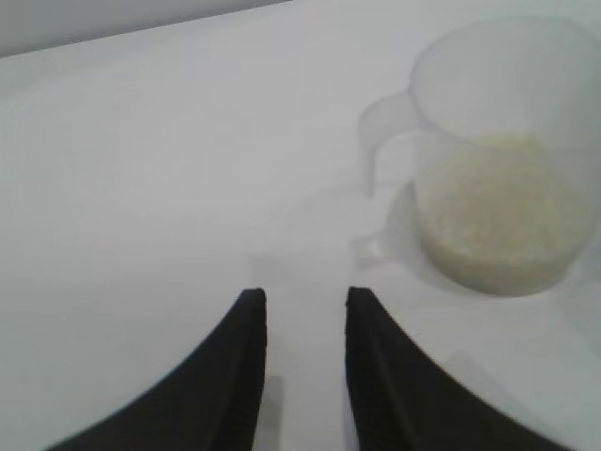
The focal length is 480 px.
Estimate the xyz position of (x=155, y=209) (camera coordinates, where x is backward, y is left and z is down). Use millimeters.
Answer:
(-233, 79, 2)

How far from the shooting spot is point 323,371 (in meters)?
0.166

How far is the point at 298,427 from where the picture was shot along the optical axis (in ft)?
0.508

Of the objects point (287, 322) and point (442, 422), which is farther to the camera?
point (287, 322)

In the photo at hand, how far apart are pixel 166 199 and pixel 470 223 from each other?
0.151m

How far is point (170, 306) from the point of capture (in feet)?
0.635

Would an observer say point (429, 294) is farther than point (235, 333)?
Yes

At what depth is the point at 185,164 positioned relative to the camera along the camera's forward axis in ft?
0.826

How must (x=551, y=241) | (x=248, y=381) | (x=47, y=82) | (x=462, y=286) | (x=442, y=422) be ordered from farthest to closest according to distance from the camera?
(x=47, y=82), (x=462, y=286), (x=551, y=241), (x=248, y=381), (x=442, y=422)

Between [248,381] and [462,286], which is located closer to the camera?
[248,381]

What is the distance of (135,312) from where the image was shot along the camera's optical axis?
195 millimetres

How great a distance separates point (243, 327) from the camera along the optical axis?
9.3 centimetres

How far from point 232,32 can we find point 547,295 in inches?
10.75

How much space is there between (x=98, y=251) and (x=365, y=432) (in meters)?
0.172

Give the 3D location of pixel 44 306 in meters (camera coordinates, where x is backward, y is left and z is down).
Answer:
(-0.204, 0.118, 0.044)

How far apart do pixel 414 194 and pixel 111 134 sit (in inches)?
7.25

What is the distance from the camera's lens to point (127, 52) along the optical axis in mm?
345

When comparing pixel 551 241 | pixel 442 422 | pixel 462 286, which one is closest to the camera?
pixel 442 422

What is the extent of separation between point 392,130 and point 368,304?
154mm

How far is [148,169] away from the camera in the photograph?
254 mm

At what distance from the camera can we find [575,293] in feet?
0.558

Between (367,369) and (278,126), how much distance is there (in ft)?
0.626

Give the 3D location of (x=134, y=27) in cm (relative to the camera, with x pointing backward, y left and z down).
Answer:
(-37.5, 14.3, -14.2)
